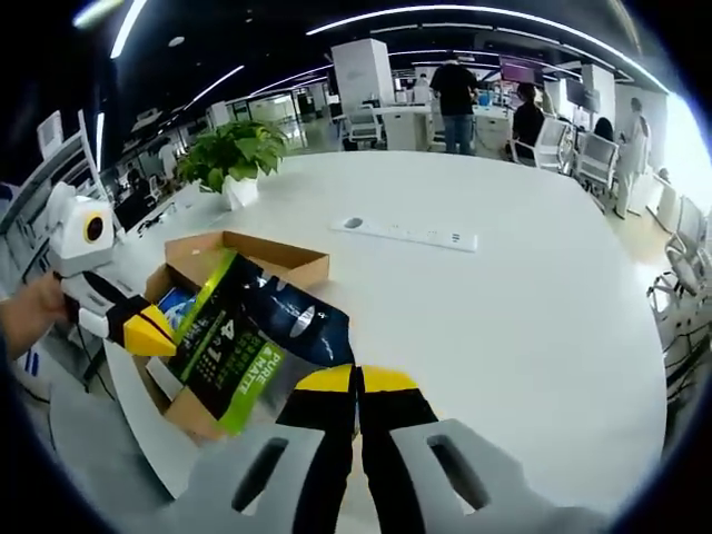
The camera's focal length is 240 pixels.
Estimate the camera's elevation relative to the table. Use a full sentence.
The camera is 10.0 inches above the table.
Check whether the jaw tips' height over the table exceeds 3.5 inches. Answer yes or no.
Yes.
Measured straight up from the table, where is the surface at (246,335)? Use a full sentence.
The surface at (246,335) is 5.4 inches above the table.
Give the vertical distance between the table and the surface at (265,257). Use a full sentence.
Relative to the table, the height of the surface at (265,257) is 0.9 inches.
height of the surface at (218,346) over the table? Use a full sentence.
Measured up from the table, the surface at (218,346) is at 5.3 inches.
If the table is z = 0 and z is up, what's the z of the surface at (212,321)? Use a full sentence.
The surface at (212,321) is 5.7 inches above the table.
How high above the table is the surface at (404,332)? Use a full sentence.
The surface at (404,332) is 0.0 inches above the table.
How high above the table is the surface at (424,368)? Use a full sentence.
Relative to the table, the height of the surface at (424,368) is 0.0 inches.
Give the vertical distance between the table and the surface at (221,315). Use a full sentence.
Measured up from the table, the surface at (221,315) is at 5.8 inches.
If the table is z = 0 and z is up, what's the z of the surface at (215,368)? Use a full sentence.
Relative to the table, the height of the surface at (215,368) is 5.0 inches.
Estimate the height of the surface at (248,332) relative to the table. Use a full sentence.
Measured up from the table, the surface at (248,332) is at 5.4 inches.
